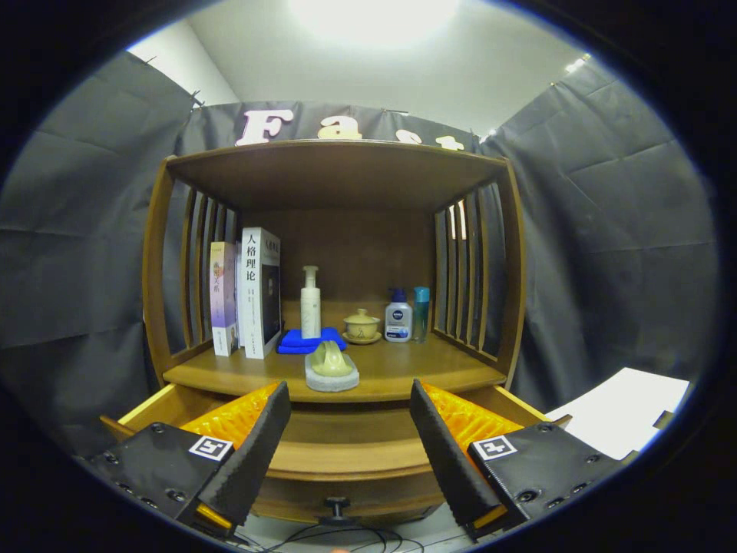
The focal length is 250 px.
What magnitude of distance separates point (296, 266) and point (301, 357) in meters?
0.28

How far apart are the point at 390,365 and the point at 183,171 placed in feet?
1.73

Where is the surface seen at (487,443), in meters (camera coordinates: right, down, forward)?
(0.045, 0.068, 0.063)

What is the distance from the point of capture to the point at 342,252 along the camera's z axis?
25.18 inches

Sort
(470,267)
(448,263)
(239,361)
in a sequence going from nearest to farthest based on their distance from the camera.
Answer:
(239,361)
(470,267)
(448,263)

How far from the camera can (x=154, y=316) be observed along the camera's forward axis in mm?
258

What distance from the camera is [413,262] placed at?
2.164 ft

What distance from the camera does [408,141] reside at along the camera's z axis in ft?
3.77

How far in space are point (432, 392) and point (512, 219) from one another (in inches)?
12.72

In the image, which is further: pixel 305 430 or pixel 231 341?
pixel 231 341

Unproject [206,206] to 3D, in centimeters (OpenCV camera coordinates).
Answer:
(-32.9, -17.0, 41.9)

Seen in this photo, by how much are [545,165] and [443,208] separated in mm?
879

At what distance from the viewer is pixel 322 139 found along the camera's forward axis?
30.5cm

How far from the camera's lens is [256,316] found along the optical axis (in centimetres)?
40.3

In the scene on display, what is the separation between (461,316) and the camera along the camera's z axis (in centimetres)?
50.8

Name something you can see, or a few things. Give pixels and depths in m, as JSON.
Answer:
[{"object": "tall cream pump bottle", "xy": [310, 302], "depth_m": 0.522}, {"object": "brown wooden cabinet", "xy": [334, 177], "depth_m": 0.425}, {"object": "grey stone-like oval dish", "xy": [332, 370], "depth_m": 0.308}, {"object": "slim teal bottle", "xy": [421, 311], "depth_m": 0.546}, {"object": "folded blue cloth", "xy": [305, 346], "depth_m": 0.459}, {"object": "saucer", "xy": [361, 341], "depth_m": 0.520}]

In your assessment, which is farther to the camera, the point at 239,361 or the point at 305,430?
the point at 239,361

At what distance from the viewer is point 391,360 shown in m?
0.43
